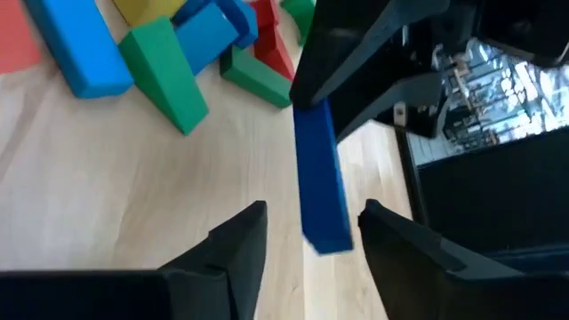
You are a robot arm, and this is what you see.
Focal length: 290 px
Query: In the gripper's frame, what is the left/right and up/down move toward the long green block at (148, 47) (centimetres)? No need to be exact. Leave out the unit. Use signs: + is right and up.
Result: -8, 6
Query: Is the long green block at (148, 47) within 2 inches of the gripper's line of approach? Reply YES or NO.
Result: NO
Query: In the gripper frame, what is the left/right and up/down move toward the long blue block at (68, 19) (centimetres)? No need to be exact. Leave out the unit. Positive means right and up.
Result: -11, 7
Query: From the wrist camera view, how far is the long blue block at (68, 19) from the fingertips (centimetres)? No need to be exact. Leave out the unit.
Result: 14
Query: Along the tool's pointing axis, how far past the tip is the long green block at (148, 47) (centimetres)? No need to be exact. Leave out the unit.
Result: 7
